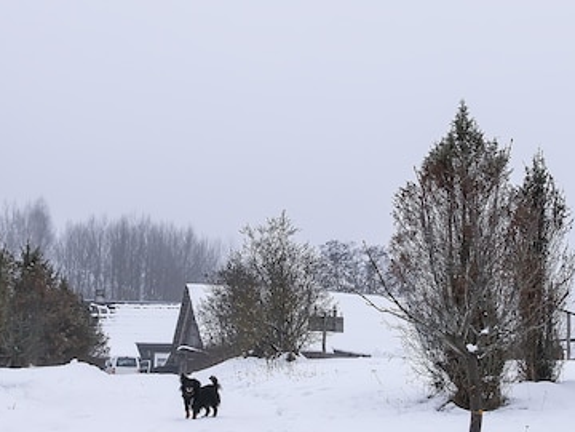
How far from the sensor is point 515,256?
11841mm

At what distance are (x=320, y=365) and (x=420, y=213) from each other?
1131 cm

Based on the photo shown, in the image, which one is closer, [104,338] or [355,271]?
[104,338]

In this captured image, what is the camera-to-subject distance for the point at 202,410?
14.6 meters

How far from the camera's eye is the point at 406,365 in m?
19.9

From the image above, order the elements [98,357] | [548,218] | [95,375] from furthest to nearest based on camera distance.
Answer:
1. [98,357]
2. [95,375]
3. [548,218]

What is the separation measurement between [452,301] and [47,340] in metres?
23.2

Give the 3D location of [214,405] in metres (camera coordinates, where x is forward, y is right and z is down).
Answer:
(13.30, -1.29, 3.36)

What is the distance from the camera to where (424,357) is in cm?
1391

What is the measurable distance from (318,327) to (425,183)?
55.3ft

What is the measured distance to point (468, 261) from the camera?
11.1m

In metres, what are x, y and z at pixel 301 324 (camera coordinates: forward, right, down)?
(26.47, 0.48, 3.80)

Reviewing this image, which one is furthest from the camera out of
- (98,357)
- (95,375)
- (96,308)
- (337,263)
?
(337,263)

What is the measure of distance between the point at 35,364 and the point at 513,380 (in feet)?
68.0

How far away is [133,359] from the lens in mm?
50557

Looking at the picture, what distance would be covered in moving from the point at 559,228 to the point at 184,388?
7835 millimetres

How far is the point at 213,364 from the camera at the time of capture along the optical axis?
1352 inches

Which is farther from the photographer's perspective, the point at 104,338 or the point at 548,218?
the point at 104,338

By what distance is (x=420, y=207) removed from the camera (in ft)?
41.8

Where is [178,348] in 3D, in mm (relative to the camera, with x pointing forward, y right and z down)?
(45114, -6565, 7913)

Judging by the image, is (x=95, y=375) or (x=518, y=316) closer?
(x=518, y=316)

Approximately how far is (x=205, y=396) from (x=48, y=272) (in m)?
20.0

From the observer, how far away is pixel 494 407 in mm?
12843
